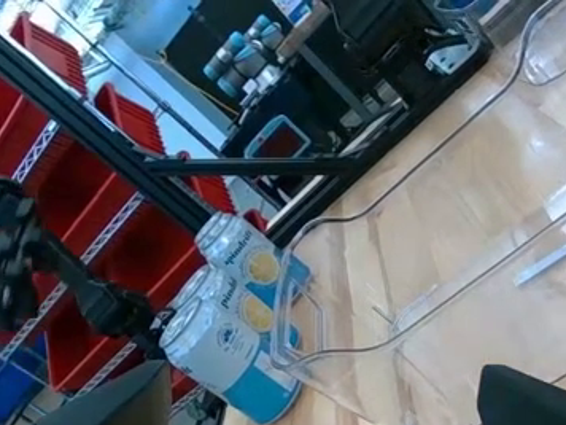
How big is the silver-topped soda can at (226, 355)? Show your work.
Physical size ≈ 12.8 cm
Edge pixels: (173, 319), (294, 402)
Size in pixels = sqrt((294 - 173)^2 + (402 - 319)^2) = 147 px
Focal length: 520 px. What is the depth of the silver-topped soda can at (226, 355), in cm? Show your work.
Distance = focal length * physical size / size in pixels = 520 * 12.8 / 147 = 45.3 cm
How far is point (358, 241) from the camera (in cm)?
58.0
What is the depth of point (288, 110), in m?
3.32
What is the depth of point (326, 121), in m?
3.35
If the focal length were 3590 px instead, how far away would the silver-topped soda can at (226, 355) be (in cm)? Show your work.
Distance = focal length * physical size / size in pixels = 3590 * 12.8 / 147 = 312.6 cm
